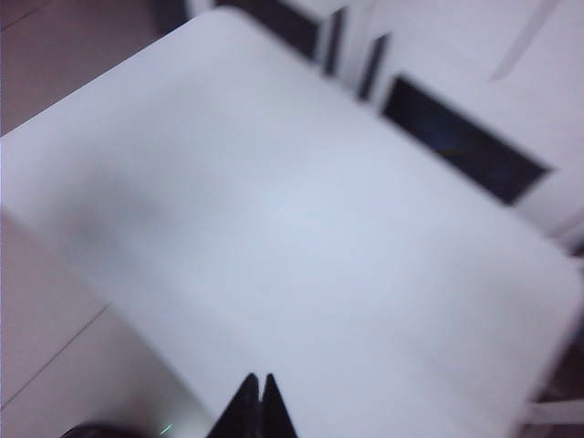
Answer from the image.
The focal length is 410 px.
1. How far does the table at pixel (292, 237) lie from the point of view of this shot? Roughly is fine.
It's roughly 54 cm from the lens.
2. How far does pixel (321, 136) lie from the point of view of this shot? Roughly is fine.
It's roughly 62 cm from the lens.
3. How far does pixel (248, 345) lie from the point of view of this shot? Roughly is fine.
It's roughly 48 cm from the lens.
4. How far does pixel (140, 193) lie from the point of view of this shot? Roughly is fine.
It's roughly 55 cm from the lens.
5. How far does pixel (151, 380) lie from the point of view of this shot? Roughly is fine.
It's roughly 116 cm from the lens.
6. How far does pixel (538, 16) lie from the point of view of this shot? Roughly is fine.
It's roughly 43 cm from the lens.
